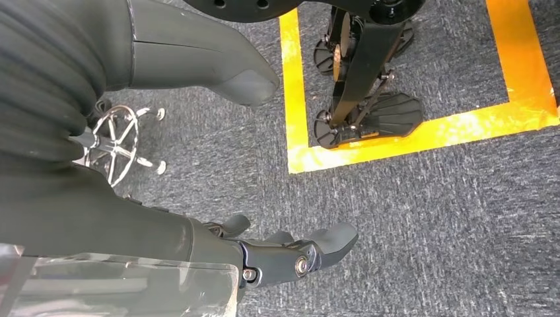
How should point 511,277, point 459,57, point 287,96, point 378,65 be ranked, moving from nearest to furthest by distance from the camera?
point 378,65
point 511,277
point 459,57
point 287,96

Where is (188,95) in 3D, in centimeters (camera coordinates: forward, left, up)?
(108.8, 34.6, 25.7)

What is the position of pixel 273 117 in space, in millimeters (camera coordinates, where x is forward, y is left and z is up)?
(854, 15, 133)

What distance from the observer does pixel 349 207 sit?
0.68 m

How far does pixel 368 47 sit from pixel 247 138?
567 mm

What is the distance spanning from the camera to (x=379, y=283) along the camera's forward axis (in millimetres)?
614

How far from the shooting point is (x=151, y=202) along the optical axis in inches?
42.30

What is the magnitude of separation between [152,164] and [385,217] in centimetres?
85.3

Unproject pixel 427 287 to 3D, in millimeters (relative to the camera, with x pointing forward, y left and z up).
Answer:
(566, -298, -251)

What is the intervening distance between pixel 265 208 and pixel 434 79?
0.53 m

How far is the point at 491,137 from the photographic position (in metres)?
0.56

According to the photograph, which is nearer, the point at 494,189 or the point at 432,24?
the point at 494,189

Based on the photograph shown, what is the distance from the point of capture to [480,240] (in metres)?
0.54

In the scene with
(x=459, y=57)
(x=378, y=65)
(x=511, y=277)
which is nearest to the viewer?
(x=378, y=65)

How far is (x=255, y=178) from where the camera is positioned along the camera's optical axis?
0.84m

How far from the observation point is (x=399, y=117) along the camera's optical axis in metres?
0.64

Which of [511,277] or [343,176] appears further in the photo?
[343,176]

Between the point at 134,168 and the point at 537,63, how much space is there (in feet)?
4.22

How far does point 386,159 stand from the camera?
65.9cm

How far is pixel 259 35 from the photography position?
956 mm

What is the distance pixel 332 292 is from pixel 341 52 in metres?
0.53

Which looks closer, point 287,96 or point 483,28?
point 483,28

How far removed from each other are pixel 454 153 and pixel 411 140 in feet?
0.29
